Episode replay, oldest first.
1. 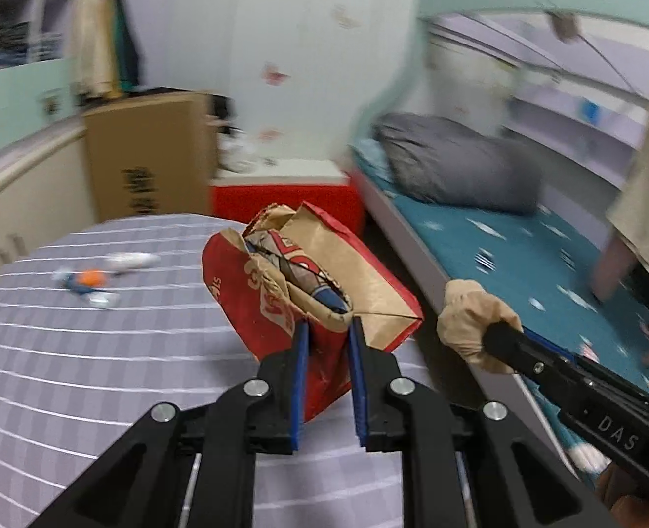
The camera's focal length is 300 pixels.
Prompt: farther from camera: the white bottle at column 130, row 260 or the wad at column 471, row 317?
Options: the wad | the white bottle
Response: the white bottle

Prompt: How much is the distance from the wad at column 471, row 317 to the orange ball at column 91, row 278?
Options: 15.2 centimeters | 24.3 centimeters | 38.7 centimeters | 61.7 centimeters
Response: 38.7 centimeters

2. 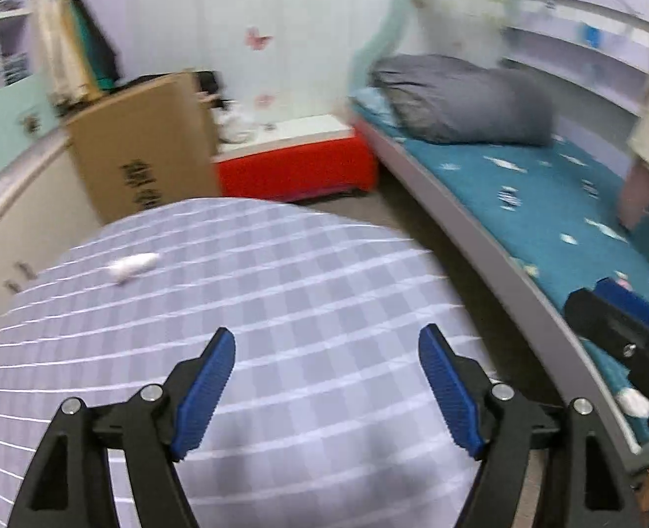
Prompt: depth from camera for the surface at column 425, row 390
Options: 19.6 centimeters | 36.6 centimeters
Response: 19.6 centimeters

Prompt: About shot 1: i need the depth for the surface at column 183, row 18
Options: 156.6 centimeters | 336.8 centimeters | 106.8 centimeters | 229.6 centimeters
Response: 106.8 centimeters

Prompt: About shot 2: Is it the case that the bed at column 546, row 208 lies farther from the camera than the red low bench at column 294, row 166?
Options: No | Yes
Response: No

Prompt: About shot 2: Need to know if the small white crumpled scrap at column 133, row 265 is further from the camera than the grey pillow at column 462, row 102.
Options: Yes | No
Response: No

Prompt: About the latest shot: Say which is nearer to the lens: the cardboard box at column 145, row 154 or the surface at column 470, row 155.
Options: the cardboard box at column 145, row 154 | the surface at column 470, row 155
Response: the cardboard box at column 145, row 154

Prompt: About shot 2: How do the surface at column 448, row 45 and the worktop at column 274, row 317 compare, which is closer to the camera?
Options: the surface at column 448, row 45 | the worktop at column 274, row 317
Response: the worktop at column 274, row 317

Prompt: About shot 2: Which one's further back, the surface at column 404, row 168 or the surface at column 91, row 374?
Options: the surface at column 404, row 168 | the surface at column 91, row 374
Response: the surface at column 404, row 168

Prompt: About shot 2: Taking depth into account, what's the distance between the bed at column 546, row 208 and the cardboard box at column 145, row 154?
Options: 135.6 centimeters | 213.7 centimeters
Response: 135.6 centimeters

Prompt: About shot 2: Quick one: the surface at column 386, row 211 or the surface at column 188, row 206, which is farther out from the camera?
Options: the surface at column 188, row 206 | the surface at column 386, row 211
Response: the surface at column 386, row 211

